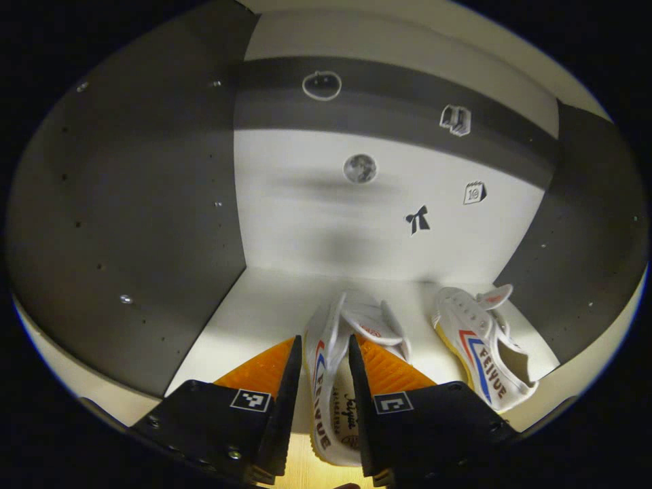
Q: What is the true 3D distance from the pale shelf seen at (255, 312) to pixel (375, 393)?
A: 7.5 inches
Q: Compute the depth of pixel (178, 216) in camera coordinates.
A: 6.4 inches
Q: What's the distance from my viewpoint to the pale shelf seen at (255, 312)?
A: 9.1 inches
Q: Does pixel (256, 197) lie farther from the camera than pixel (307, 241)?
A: nope
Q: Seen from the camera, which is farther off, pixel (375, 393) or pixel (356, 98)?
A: pixel (356, 98)
